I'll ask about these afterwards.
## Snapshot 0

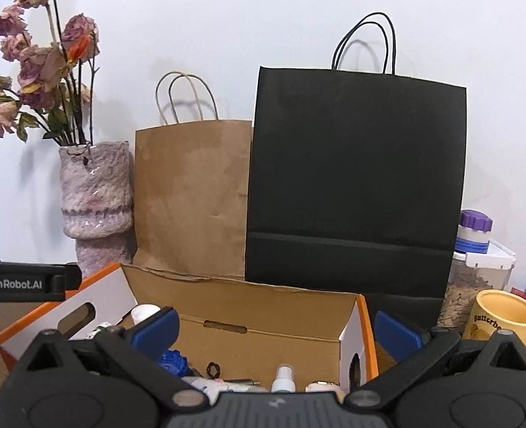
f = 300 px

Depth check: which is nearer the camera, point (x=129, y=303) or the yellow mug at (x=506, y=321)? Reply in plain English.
Should be the yellow mug at (x=506, y=321).

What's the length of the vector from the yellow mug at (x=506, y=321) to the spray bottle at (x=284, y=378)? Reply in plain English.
Around 25.1 cm.

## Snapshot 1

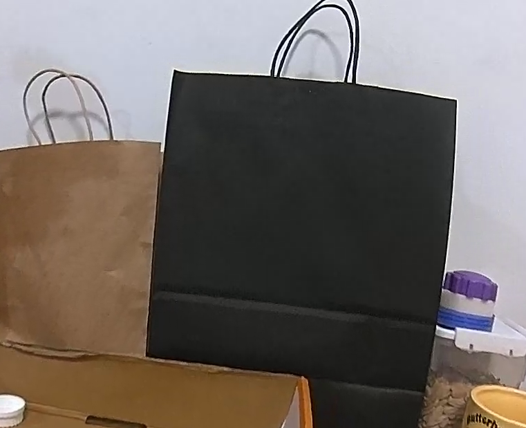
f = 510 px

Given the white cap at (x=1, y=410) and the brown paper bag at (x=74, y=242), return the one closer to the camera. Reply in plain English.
The white cap.

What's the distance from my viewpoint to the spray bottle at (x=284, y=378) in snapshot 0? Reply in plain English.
It's about 25.0 cm away.

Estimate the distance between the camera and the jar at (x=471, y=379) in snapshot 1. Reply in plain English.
The jar at (x=471, y=379) in snapshot 1 sits about 44.1 cm away.

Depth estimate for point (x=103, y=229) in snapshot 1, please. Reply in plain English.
It's roughly 49.9 cm from the lens.

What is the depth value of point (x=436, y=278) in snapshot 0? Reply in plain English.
31.9 cm or so.

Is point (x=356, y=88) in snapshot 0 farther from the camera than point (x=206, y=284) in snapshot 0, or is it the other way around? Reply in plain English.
I'd go with point (x=206, y=284) in snapshot 0.

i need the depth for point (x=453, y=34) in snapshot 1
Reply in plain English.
54.3 cm from the camera.

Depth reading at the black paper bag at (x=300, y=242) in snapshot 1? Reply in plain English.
Around 44.4 cm.

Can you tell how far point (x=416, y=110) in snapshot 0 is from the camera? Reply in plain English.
It's about 29.7 cm away.

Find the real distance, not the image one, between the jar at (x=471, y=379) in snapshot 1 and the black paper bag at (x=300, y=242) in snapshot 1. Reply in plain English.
Somewhere around 20.7 cm.

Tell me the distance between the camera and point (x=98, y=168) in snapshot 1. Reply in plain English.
Somewhere near 50.7 cm.

